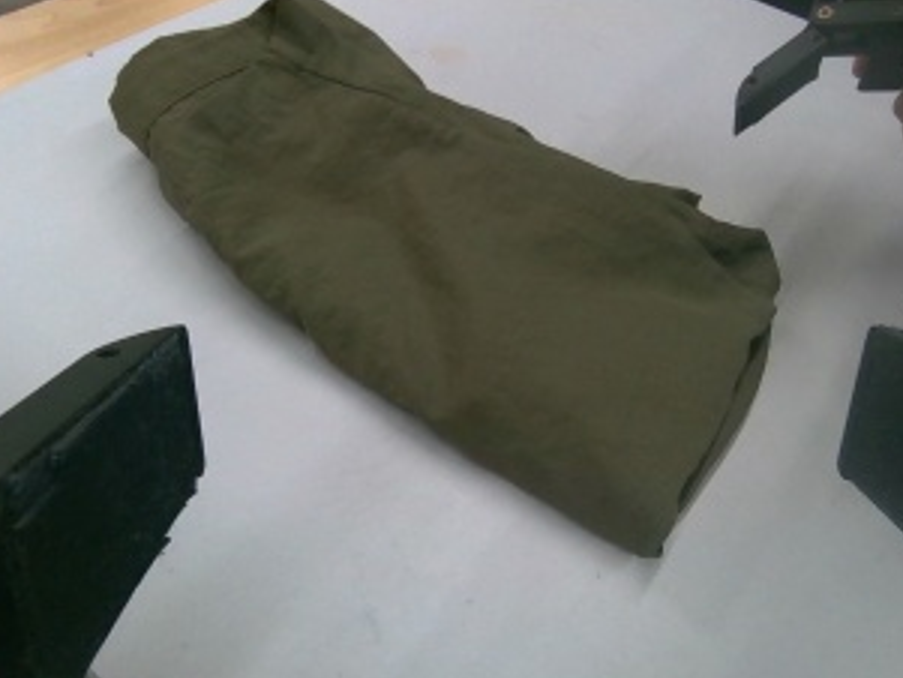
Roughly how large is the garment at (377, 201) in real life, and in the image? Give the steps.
Real size ≈ 29.5 cm
Edge pixels: (136, 57), (740, 419)
Size in pixels = √((740 - 136)² + (419 - 57)²) = 704 px
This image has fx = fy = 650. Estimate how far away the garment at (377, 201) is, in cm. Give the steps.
Depth = focal length × real size / size in pixels = 650 × 29.5 / 704 = 27.2 cm
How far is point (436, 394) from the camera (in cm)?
23.6
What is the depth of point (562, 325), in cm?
25.1
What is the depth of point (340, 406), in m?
0.252
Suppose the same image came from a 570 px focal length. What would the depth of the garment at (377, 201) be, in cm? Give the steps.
Depth = focal length × real size / size in pixels = 570 × 29.5 / 704 = 23.9 cm
